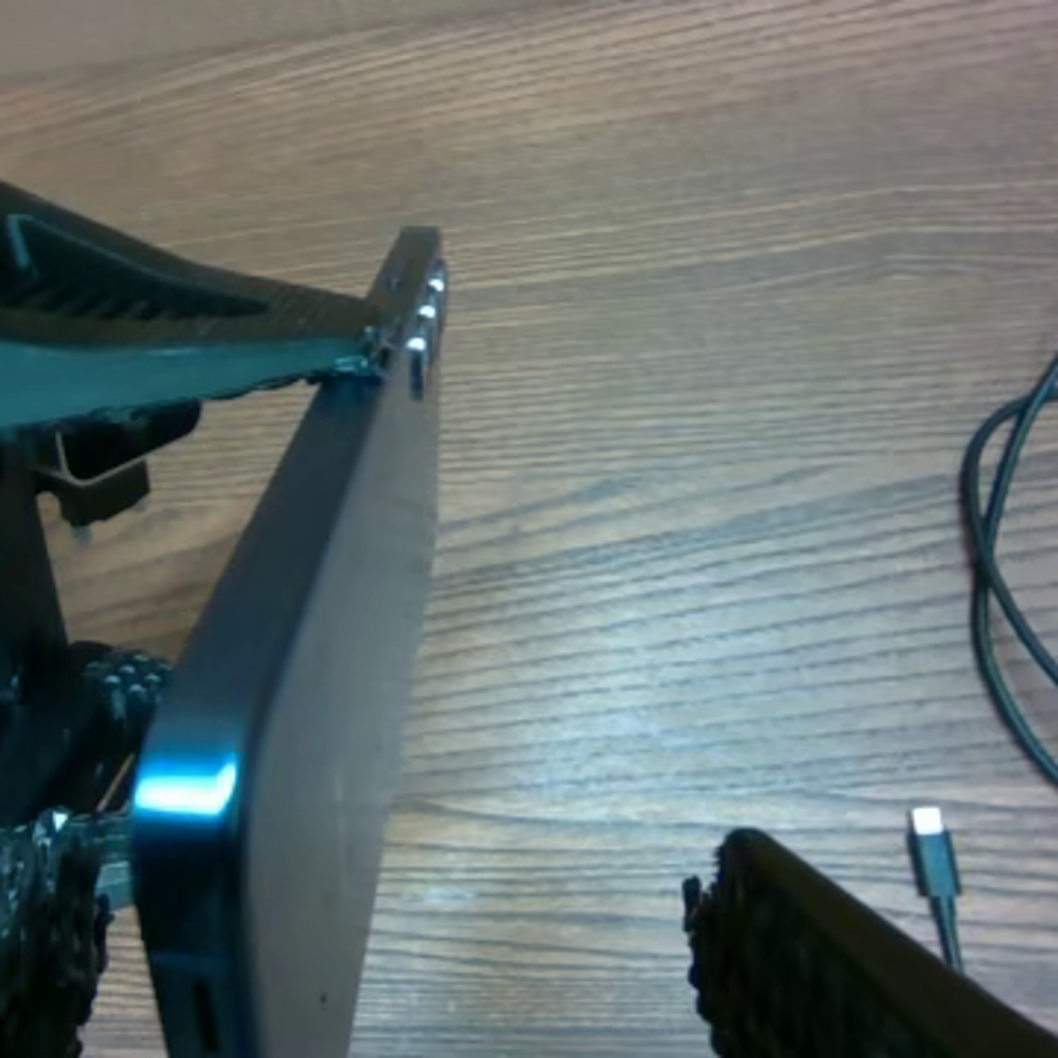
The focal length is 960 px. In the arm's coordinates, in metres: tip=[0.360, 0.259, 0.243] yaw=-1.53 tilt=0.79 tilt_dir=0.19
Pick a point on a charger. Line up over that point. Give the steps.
Charger: at (983, 559)
Spot straight below the gripper: (522, 876)
Error right in the image ~ 0.165 m
Error up in the image ~ 0.105 m
Image right, in the arm's axes = (cos(yaw), sin(yaw)) = (cos(-1.53), sin(-1.53)) = (0.041, -0.999)
Image up, in the arm's axes = (-sin(yaw), cos(yaw)) = (0.999, 0.041)
Move = error right * image right + error up * image up = 0.165 * (0.041, -0.999) + 0.105 * (0.999, 0.041) = (0.112, -0.161) m
New position = tip + move = (0.360, 0.259) + (0.112, -0.161) = (0.472, 0.098) m
Distance to move = sqrt(0.112**2 + (-0.161)**2) = 0.196 m
Lined up before the move (within 0.02 m)? 0.196 >= 0.02, so no
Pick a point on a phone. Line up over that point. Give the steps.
Phone: at (292, 677)
Spot straight below the gripper: (522, 876)
Error right in the image ~ -0.005 m
Error up in the image ~ 0.013 m
Image right, in the arm's axes = (cos(yaw), sin(yaw)) = (cos(-1.53), sin(-1.53)) = (0.041, -0.999)
Image up, in the arm's axes = (-sin(yaw), cos(yaw)) = (0.999, 0.041)
Move = error right * image right + error up * image up = -0.005 * (0.041, -0.999) + 0.013 * (0.999, 0.041) = (0.013, 0.006) m
New position = tip + move = (0.360, 0.259) + (0.013, 0.006) = (0.373, 0.265) m
Distance to move = sqrt(0.013**2 + 0.006**2) = 0.014 m
Lined up before the move (within 0.02 m)? 0.014 < 0.02, so yes
